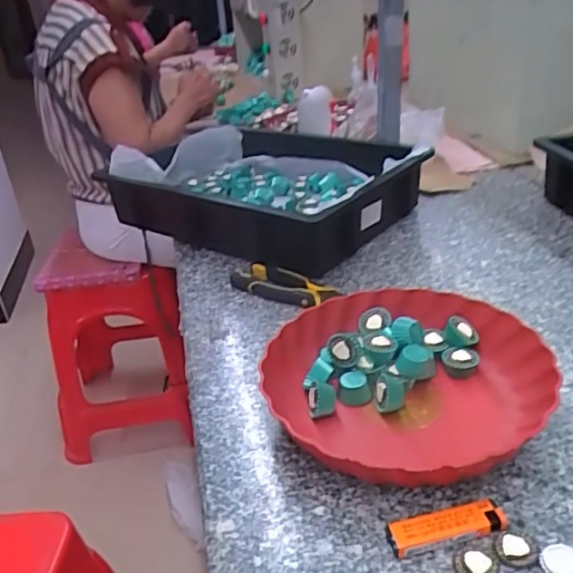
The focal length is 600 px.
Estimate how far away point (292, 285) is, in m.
0.723
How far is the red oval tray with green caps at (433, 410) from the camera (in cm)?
52.5
